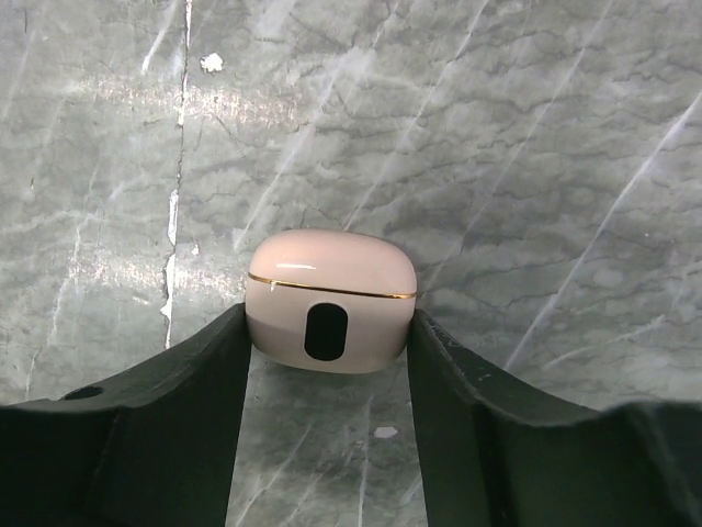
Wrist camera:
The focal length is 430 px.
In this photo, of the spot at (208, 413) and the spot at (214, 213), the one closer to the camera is the spot at (208, 413).
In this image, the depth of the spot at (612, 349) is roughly 15.6cm.
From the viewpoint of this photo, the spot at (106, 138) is 14.1cm away.
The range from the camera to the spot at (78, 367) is 15.8cm.
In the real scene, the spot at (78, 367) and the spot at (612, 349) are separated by 19.7cm, point to point.
